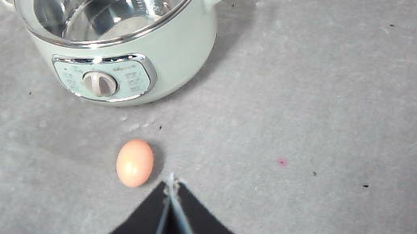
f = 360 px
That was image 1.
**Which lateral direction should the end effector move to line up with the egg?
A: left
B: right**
A

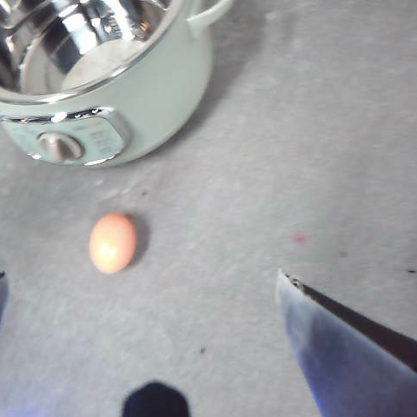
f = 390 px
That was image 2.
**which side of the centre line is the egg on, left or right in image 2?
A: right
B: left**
B

